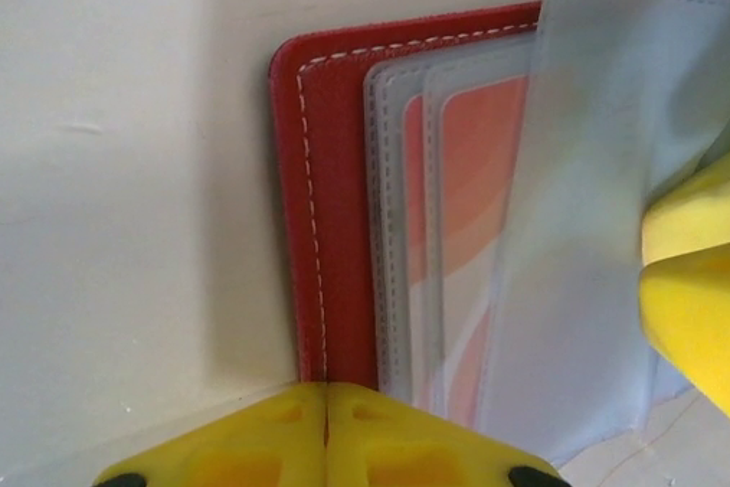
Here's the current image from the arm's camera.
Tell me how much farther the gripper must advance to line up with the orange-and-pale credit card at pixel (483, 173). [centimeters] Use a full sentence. The approach-axis offset between the TCP and the orange-and-pale credit card at pixel (483, 173) is 1.5 cm.
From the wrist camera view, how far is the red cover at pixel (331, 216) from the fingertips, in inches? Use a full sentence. Measured at the fingertips, my distance to the red cover at pixel (331, 216) is 1.4 in.
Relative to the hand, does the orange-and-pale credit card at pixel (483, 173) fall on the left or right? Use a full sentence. Relative to the end effector, the orange-and-pale credit card at pixel (483, 173) falls on the right.
